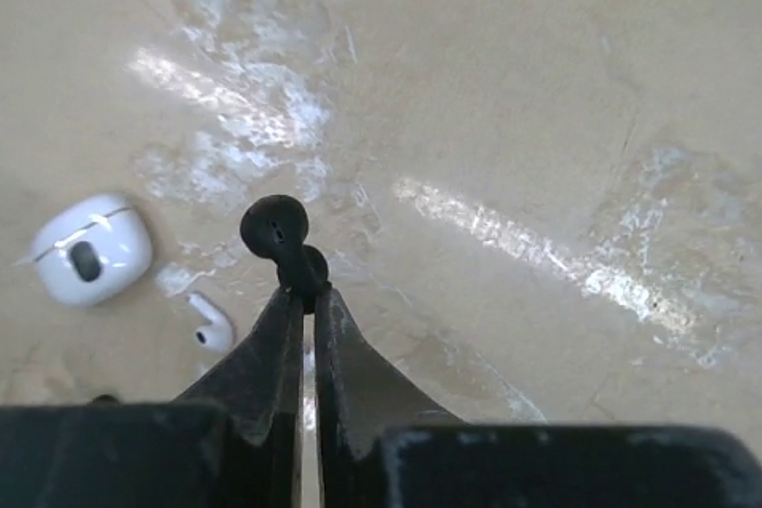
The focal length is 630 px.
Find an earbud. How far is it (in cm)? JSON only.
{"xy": [216, 334], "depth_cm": 28.0}
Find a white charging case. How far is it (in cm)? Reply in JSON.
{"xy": [91, 251], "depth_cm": 28.1}
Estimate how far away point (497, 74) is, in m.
0.285
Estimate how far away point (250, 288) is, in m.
0.293
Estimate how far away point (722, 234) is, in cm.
26.5
